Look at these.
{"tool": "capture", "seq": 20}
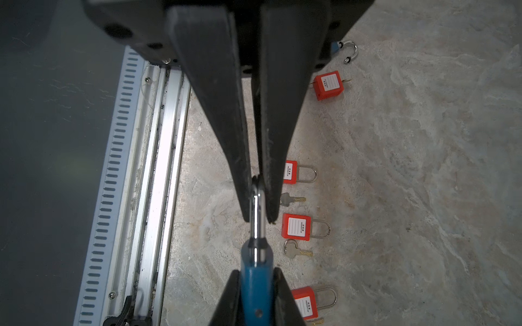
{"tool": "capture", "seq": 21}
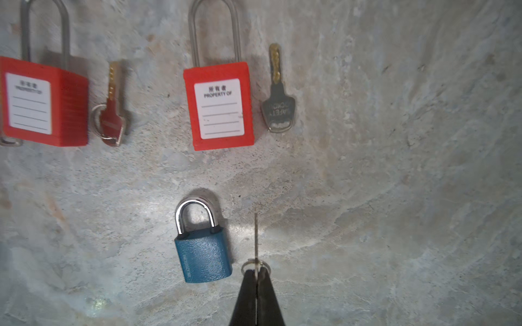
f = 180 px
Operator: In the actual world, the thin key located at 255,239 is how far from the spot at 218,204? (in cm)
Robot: 4
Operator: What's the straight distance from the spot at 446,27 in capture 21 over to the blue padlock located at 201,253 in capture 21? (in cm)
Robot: 21
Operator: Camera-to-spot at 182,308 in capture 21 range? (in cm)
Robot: 16
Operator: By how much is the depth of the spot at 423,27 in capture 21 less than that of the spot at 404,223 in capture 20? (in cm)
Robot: 23
